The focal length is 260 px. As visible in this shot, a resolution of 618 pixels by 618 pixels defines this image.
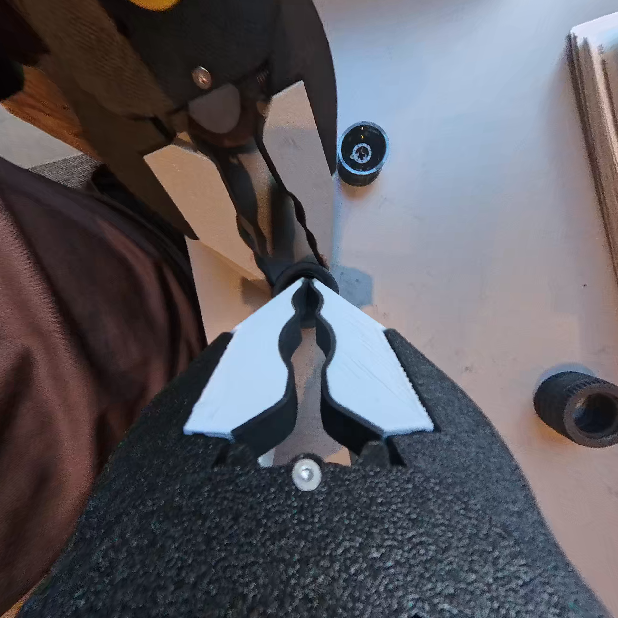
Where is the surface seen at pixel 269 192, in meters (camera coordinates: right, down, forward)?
(-0.028, -0.083, 0.184)

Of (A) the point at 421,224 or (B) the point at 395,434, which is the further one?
(A) the point at 421,224

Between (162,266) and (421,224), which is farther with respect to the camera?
(162,266)

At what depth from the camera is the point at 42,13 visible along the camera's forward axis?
74mm

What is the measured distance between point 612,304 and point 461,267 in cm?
10.1

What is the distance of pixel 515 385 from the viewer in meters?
0.183

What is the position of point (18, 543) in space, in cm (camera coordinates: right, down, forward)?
(-16.9, 13.7, 15.1)

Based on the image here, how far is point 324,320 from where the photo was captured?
103mm

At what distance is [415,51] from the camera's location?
16.8 cm

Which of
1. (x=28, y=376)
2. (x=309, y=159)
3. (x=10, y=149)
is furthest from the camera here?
(x=10, y=149)

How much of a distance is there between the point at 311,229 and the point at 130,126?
0.087 m

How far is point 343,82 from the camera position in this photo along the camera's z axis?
0.567 ft

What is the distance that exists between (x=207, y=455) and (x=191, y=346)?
0.709 ft

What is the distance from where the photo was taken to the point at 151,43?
0.083 meters

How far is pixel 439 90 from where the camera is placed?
16.9cm

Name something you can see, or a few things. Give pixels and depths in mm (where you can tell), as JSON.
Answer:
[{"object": "hub", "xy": [362, 154], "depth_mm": 167}, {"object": "tyre", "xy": [321, 272]}]

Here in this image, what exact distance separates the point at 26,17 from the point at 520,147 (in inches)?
9.39

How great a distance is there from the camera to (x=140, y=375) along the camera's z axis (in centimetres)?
20.9
